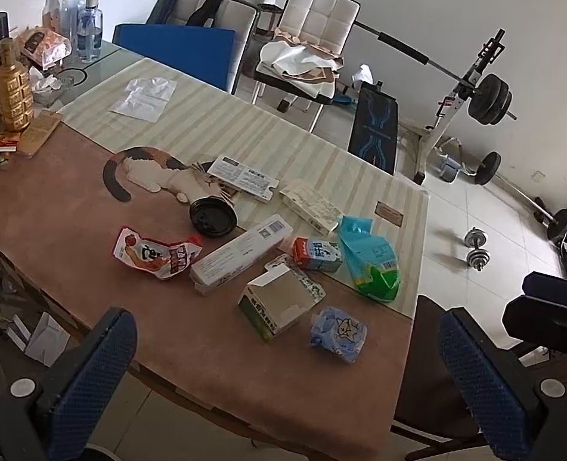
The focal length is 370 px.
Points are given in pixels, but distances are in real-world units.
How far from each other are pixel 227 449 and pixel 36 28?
1.352 meters

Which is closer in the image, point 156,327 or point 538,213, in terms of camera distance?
point 156,327

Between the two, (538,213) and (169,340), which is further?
(538,213)

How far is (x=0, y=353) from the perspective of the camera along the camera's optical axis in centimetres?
91.1

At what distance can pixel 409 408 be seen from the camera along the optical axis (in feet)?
2.800

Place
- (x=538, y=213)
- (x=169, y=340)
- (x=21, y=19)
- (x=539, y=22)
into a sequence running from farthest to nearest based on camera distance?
1. (x=538, y=213)
2. (x=539, y=22)
3. (x=21, y=19)
4. (x=169, y=340)

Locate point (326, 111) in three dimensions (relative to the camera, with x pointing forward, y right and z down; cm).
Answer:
(242.7, 29.8, -82.0)

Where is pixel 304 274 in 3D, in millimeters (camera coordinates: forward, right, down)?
(668, 39, 81)

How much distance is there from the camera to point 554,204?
2599 millimetres

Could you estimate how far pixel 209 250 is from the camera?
25.32 inches

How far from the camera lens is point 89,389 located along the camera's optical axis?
82mm

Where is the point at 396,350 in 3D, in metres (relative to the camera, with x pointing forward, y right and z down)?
(0.631, 0.206, 0.223)

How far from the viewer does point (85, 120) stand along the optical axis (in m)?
0.724

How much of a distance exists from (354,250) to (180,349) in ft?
1.250

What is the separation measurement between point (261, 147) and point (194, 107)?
0.676ft

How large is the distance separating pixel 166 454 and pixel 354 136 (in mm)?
1794

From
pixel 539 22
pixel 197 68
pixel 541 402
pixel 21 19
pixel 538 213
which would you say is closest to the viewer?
pixel 541 402

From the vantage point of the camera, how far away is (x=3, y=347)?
92.9cm

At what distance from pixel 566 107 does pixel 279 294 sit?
2755 millimetres

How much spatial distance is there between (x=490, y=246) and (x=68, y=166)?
233.6 centimetres

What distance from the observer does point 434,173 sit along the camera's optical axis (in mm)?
2386

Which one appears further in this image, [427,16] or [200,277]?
[427,16]

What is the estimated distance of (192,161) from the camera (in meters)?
0.760
